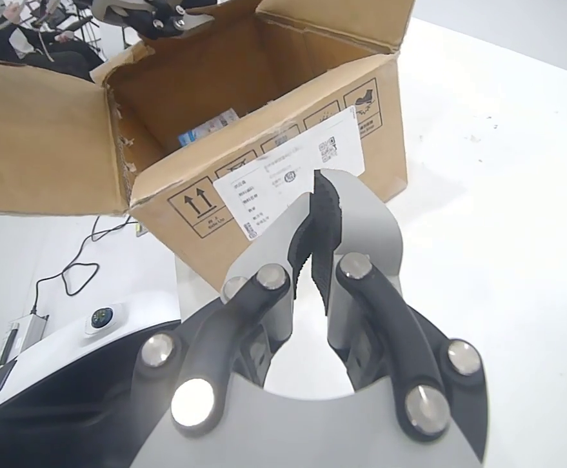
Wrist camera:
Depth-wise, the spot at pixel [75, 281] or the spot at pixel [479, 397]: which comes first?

The spot at pixel [479, 397].

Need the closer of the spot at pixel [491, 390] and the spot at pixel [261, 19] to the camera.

The spot at pixel [491, 390].

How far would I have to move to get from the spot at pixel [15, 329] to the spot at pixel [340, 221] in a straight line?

1.657 meters.

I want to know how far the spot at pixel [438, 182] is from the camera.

0.337 meters.

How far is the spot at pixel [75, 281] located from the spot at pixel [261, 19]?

1.477 meters.

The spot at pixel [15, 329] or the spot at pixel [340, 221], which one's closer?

The spot at pixel [340, 221].

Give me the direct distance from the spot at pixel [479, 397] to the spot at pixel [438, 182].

0.320 meters.

